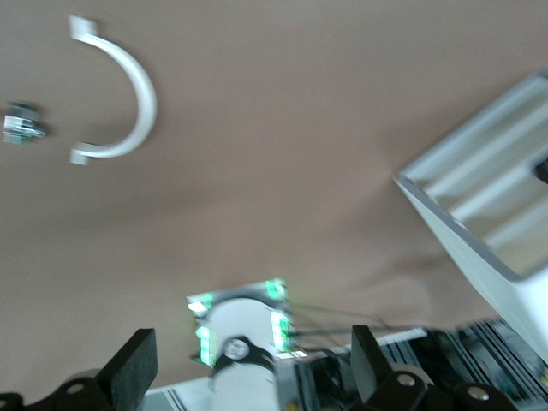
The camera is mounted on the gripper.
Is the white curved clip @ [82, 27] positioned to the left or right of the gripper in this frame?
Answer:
left
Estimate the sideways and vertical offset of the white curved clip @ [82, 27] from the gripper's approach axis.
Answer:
left: 0.231 metres, then up: 0.265 metres
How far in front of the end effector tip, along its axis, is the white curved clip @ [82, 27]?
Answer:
0.268 metres
